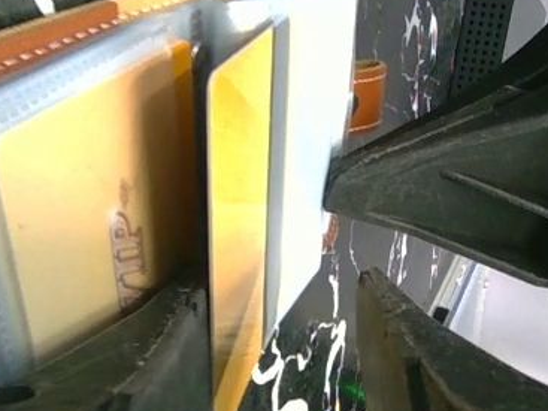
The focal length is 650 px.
(1) What's the front-to-back distance from the orange credit card at <241, 178> to the point at <423, 127>, relative to the camera, in cm? Round it.
Solution: 6 centimeters
(2) distance the orange credit card at <241, 178> and the point at <102, 287>
Answer in cm. Round it.
Solution: 4 centimeters
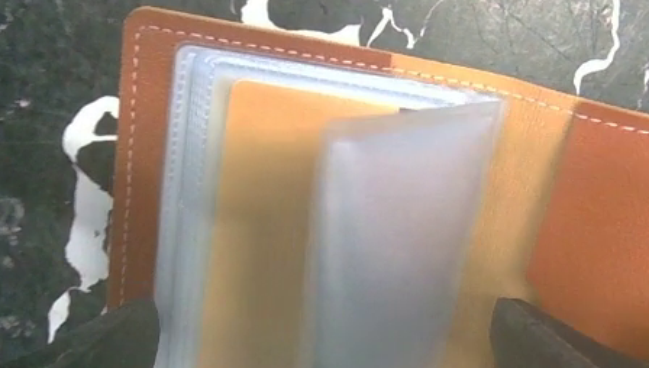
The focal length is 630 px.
(3) distance the point at <581, 21> and the point at <242, 109>
Answer in cm. Round it.
Solution: 8 centimeters
